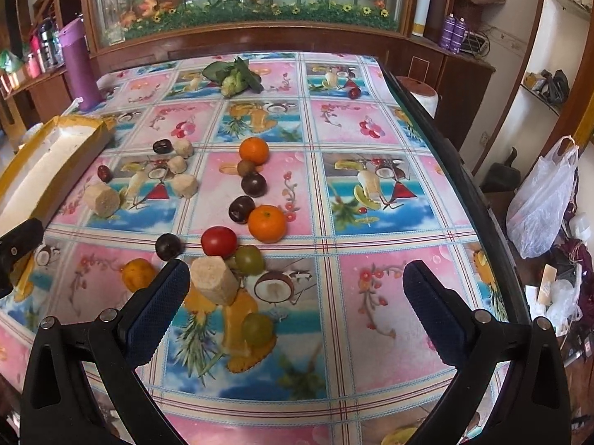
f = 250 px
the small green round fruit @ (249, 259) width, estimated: 2.3 centimetres
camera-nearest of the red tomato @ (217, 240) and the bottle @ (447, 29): the red tomato
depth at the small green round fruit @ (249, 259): 20.1 centimetres
